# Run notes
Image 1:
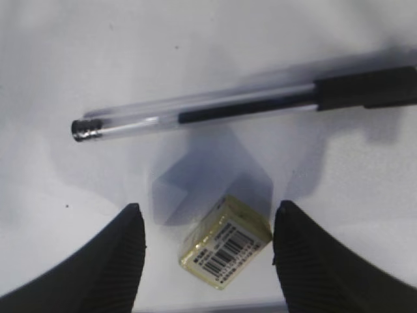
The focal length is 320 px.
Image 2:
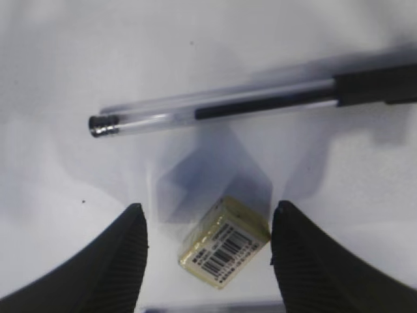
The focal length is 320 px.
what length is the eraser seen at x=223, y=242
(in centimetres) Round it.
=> Roughly 4 centimeters
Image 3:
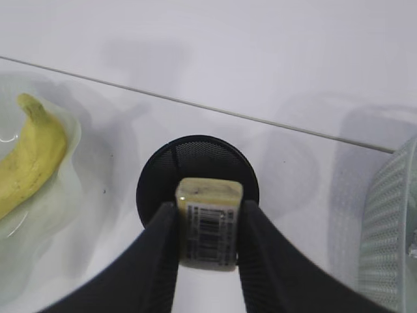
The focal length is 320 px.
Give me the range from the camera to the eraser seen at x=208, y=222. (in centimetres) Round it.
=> Roughly 11 centimeters
